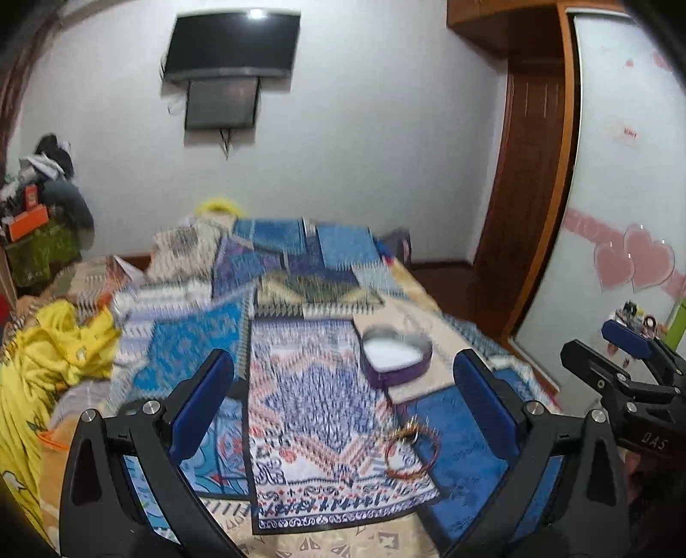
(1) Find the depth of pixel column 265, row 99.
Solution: Close to 116.0 centimetres.
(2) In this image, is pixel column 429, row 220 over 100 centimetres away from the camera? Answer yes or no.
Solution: Yes
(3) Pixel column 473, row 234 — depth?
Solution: Depth: 214.1 centimetres.
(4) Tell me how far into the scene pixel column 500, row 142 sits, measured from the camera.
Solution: About 168.8 centimetres.
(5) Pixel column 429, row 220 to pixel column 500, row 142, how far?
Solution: Estimated: 96.5 centimetres.
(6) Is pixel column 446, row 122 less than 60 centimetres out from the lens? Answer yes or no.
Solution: No
